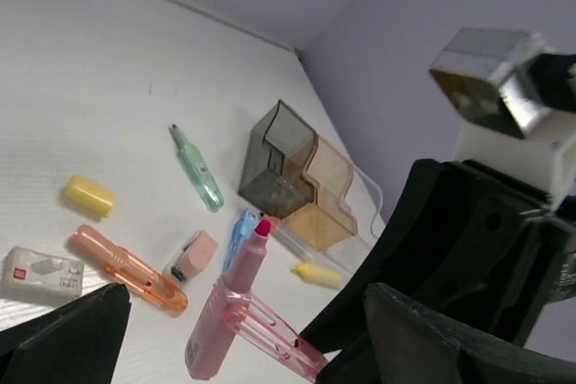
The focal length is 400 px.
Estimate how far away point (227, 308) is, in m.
0.158
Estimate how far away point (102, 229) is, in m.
0.360
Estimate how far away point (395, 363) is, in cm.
11.0
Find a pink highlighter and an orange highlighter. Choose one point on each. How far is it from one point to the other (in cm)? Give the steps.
Pink highlighter: at (232, 313), depth ~ 15.9 cm
Orange highlighter: at (121, 264), depth ~ 34.3 cm
Gap in the image plane ~ 11.0 cm
Depth gap = 34.3 - 15.9 = 18.4 cm
Straight-line distance = sqrt(gap in the image plane**2 + depth gap**2) = sqrt(11.0**2 + 18.4**2) = 21.4 cm
